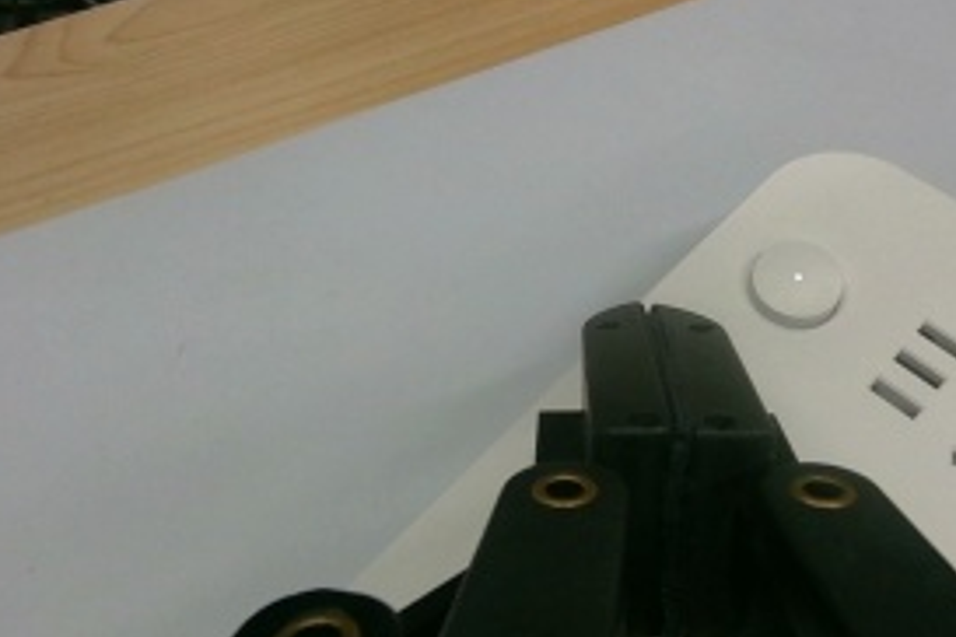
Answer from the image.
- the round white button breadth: 0.014 m
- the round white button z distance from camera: 0.121 m
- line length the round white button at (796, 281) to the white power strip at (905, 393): 0.024 m
